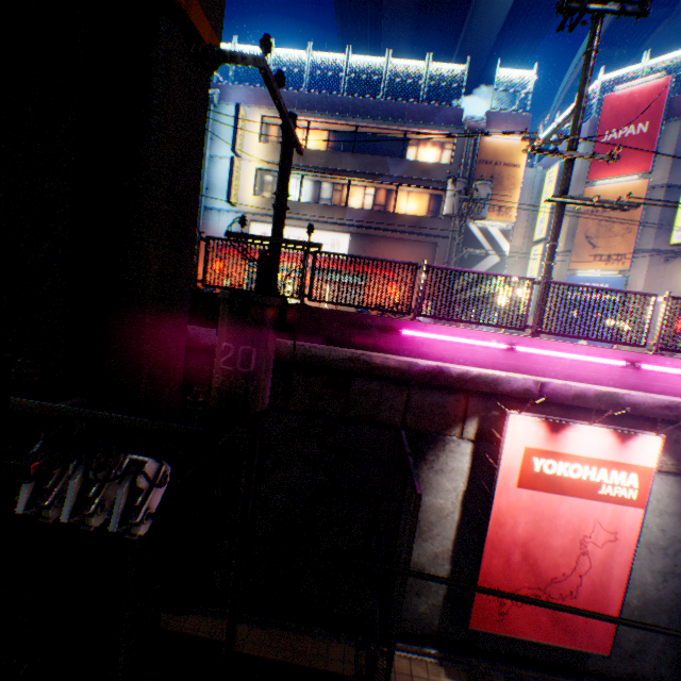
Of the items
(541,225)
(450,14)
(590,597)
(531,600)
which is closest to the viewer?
(531,600)

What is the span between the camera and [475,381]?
664 centimetres

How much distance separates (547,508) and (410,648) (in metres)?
4.37

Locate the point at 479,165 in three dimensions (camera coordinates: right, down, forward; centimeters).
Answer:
(770, -971, 1889)

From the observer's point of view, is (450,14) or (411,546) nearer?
(411,546)

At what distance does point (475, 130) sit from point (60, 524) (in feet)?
74.0

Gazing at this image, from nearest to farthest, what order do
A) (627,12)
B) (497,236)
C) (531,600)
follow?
(531,600), (627,12), (497,236)

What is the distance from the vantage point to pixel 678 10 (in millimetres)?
23125

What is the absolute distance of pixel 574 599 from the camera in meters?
6.41

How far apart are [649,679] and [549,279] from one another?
8690 mm

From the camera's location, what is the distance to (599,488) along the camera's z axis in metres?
6.18

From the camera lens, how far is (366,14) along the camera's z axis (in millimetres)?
29266

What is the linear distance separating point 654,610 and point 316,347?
877 centimetres

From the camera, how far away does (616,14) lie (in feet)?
23.5

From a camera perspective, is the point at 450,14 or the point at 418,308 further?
the point at 450,14

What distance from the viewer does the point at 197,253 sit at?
7.68m

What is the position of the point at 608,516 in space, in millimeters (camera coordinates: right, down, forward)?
(4884, 3214, 6215)

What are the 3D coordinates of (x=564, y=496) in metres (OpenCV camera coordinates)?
(4.11, 2.86, 6.24)

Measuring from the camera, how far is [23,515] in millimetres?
4848

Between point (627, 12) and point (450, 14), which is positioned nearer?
point (627, 12)

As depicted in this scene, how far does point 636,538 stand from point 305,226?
18934 mm

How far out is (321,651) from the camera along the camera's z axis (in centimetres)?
711

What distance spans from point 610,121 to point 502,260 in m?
8.36
